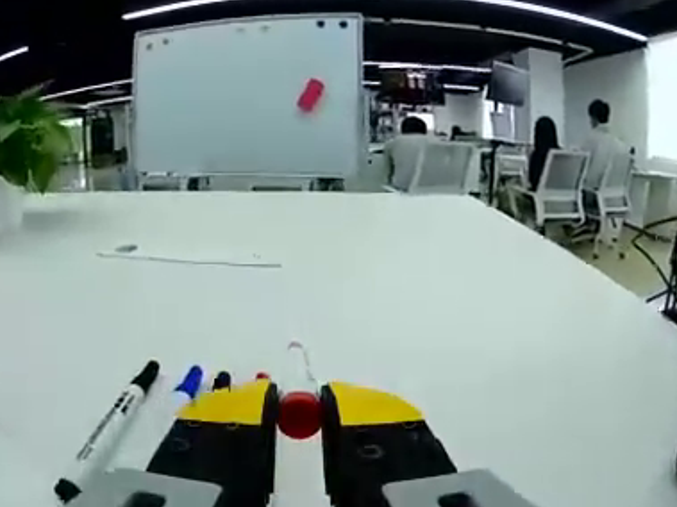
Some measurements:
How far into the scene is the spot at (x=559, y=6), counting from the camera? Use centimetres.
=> Approx. 331.1 centimetres.
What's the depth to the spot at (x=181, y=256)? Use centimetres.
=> Approx. 51.1 centimetres.
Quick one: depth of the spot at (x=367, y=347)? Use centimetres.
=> Approx. 30.8 centimetres.
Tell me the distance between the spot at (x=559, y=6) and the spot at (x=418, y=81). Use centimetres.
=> Approx. 245.3 centimetres.
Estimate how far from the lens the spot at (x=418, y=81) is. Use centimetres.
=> Approx. 326.9 centimetres.
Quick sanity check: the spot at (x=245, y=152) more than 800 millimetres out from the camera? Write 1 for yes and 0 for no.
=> 1
